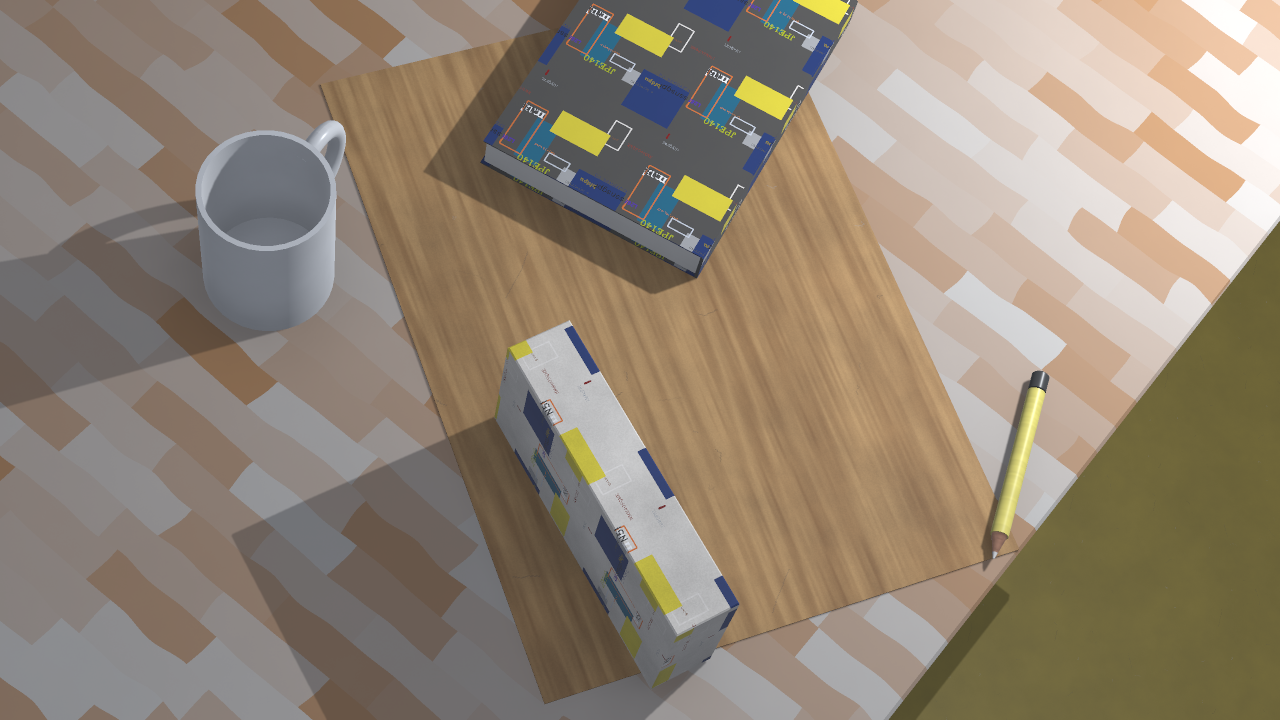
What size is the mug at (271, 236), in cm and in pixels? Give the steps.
Actual size: about 11.4 cm
Edge pixels: (271, 130), (271, 330)
Size in the image = 330 - 130 = 200 px
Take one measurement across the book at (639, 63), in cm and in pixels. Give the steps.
Actual size: about 14.6 cm
Edge pixels: (566, 20), (775, 145)
Size in the image = sqrt((775 - 566)^2 + (145 - 20)^2) = 244 px
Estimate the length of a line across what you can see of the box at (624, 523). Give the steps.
Actual size: about 19.2 cm
Edge pixels: (520, 343), (703, 661)
Size in the image = sqrt((703 - 520)^2 + (661 - 343)^2) = 367 px
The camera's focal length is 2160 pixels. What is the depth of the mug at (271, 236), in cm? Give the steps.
Depth = focal length * actual size / size in the image = 2160 * 11.4 / 200 = 123.1 cm
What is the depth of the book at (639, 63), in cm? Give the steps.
Depth = focal length * actual size / size in the image = 2160 * 14.6 / 244 = 129.2 cm
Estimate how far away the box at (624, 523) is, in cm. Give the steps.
Depth = focal length * actual size / size in the image = 2160 * 19.2 / 367 = 113.0 cm
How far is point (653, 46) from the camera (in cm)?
128.6
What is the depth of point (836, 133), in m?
1.308
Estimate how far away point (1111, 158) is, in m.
1.328
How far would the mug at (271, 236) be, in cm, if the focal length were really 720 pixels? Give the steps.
Depth = focal length * actual size / size in the image = 720 * 11.4 / 200 = 41.0 cm
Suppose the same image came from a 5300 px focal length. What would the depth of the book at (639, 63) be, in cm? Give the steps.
Depth = focal length * actual size / size in the image = 5300 * 14.6 / 244 = 317.1 cm
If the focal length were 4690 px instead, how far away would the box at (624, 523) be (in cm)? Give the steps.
Depth = focal length * actual size / size in the image = 4690 * 19.2 / 367 = 245.4 cm
